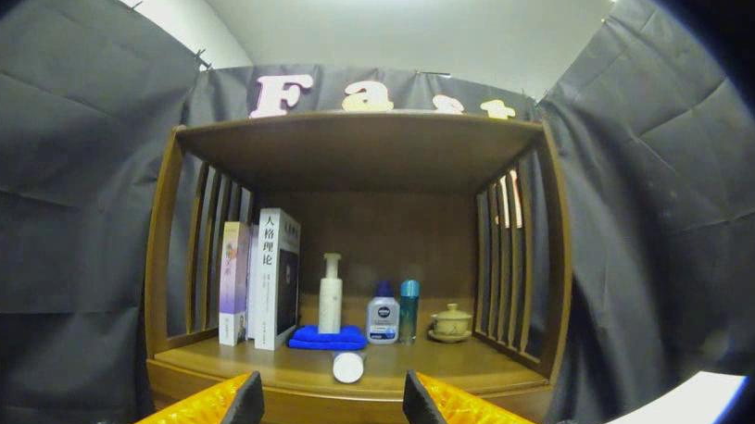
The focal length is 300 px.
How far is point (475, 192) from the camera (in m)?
0.638
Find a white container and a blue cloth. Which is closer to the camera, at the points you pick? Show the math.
White container: pixel (382, 306), depth ~ 55.6 cm
Blue cloth: pixel (308, 339), depth ~ 50.5 cm
Depths: 50.5 < 55.6
Closer: blue cloth
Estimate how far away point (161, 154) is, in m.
0.980
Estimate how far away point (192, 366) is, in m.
0.349
